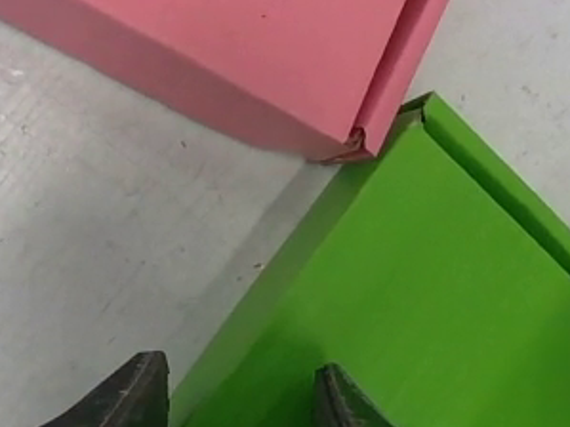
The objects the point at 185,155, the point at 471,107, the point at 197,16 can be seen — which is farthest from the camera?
the point at 471,107

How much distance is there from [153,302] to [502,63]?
0.11 metres

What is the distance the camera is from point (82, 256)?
158 millimetres

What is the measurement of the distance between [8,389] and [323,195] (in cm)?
8.1

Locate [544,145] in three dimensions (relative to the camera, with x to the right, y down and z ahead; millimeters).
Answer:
(67, -17, 199)

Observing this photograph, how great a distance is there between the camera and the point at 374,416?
0.348ft

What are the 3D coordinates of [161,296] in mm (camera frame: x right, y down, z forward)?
(-27, 18, 164)

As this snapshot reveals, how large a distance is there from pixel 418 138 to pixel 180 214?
0.05 metres

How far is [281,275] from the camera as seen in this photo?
0.516 ft

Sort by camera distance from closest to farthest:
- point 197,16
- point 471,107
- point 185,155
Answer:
point 197,16
point 185,155
point 471,107

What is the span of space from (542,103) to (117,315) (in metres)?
0.12

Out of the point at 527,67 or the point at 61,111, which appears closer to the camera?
the point at 61,111

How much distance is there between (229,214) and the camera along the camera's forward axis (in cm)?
17.0

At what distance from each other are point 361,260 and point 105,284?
2.15 inches

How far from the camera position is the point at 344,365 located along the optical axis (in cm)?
15.1

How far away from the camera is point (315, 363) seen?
14.9 centimetres

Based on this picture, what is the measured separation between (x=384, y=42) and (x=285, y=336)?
0.206 feet

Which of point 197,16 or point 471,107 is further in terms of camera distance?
point 471,107

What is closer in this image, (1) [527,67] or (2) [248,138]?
(2) [248,138]

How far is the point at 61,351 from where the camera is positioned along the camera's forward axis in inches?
6.15

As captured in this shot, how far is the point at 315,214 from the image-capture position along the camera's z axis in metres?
0.17

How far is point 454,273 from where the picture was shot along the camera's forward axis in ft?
0.53

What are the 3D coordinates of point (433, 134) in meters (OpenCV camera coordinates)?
(0.031, -0.016, 0.161)
